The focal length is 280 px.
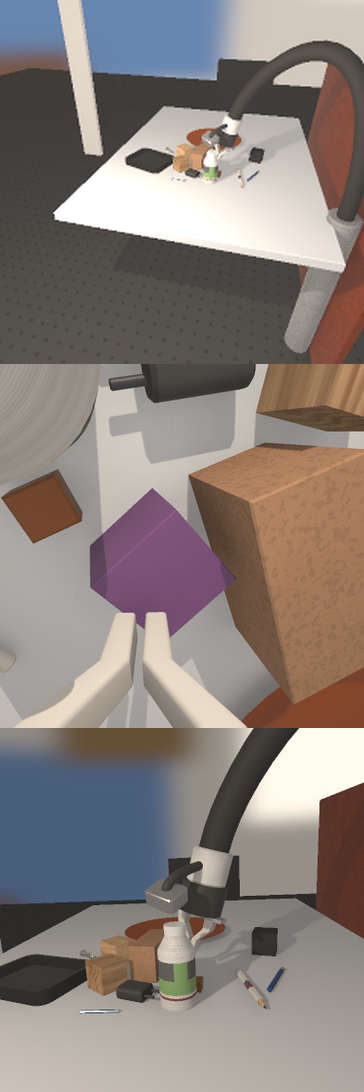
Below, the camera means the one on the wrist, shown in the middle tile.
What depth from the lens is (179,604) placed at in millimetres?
116

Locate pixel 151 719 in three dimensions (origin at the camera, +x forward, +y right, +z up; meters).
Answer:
(0.200, -0.022, -0.126)

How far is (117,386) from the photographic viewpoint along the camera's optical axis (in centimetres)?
10.7

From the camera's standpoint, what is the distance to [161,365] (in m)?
0.102

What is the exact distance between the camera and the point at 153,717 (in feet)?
0.654

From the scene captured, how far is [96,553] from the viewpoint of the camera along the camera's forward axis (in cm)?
12.3

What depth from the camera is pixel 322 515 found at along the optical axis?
9.7 centimetres

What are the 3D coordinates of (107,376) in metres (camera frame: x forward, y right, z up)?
(0.114, -0.031, 0.071)

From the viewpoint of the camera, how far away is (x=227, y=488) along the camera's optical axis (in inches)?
4.07

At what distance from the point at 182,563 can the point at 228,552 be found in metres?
0.031

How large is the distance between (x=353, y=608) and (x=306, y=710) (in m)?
0.177

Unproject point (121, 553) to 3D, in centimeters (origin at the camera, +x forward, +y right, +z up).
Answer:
(10.4, -2.3, -0.3)

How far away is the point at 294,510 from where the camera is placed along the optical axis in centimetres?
9.3

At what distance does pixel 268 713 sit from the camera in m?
0.219

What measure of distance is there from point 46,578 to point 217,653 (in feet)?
0.408
